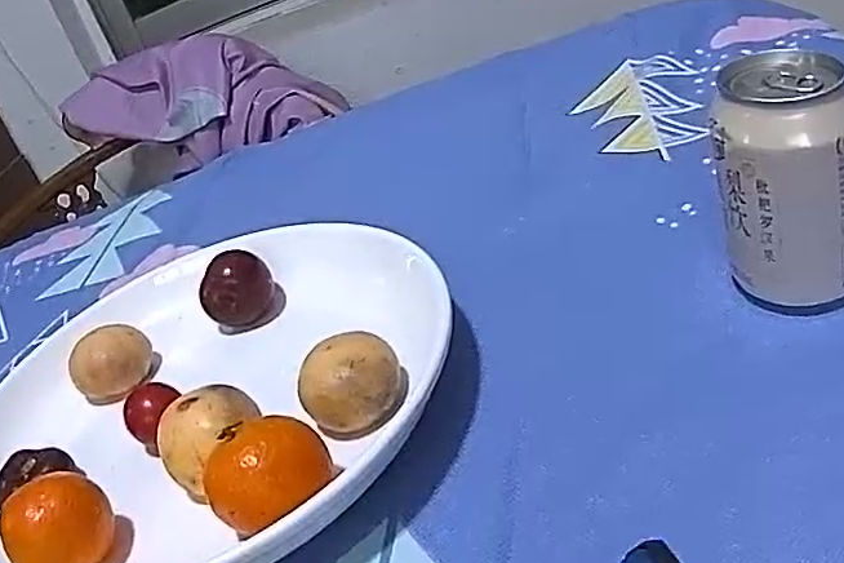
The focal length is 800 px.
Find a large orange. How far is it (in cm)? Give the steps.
Location: (267, 462)
Opposite edges: (207, 501), (318, 432)
Span in the image = √((318 − 207)² + (501 − 432)²) = 131 px
Physical span ≈ 4.6 cm
Distance = focal length × physical span / span in the image = 800 × 4.6 / 131 = 28.1 cm
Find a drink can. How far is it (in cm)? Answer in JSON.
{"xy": [783, 118], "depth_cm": 23.7}
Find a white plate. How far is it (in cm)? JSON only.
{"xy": [340, 275], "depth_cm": 40.8}
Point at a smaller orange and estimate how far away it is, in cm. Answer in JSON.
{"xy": [52, 521], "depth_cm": 28.7}
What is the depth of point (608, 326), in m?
0.320
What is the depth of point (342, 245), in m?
0.411
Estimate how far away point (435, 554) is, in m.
0.263
